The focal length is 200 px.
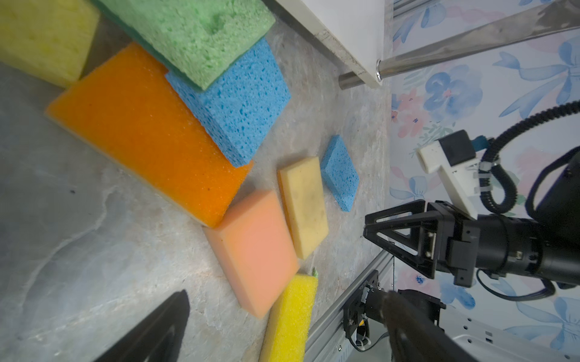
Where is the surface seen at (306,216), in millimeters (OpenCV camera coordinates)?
(28, 38, 269)

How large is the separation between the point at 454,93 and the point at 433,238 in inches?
23.23

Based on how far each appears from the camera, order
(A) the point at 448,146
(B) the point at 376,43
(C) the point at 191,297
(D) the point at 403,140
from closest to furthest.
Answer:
(C) the point at 191,297, (A) the point at 448,146, (B) the point at 376,43, (D) the point at 403,140

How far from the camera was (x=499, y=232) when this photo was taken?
0.215 metres

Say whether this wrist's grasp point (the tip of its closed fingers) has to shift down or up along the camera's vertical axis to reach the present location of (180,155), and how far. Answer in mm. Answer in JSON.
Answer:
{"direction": "up", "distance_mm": 71}

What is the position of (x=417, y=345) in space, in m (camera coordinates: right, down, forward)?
(0.046, 0.052, 0.070)

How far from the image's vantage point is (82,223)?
4.84 inches

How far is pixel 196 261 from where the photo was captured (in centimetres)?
17.8

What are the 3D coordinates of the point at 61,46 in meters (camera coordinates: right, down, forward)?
(-0.113, -0.066, 0.103)

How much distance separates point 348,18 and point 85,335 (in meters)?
0.355

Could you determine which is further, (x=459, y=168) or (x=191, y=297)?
(x=459, y=168)

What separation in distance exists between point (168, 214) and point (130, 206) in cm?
2.5

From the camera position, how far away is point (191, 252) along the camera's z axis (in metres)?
0.174

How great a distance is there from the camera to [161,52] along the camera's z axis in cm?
11.4

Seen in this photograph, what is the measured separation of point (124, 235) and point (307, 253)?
203mm

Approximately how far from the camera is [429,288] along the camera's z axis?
65.9cm

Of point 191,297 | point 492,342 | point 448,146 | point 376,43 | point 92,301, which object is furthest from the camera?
point 492,342

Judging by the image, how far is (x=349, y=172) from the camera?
386 mm

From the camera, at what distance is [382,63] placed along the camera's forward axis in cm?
31.9

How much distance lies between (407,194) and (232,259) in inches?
27.17

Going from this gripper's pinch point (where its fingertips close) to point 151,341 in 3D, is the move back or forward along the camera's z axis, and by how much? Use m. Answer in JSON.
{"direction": "back", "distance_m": 0.025}

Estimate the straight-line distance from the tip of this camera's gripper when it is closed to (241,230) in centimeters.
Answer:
9.2

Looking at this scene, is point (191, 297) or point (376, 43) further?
point (376, 43)

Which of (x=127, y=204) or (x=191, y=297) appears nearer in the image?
(x=127, y=204)

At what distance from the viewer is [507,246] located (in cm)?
21.1

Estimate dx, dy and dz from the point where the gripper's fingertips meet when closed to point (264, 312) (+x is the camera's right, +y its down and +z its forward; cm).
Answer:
(-2.0, 6.6, 10.7)

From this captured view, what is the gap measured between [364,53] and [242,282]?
1.019 feet
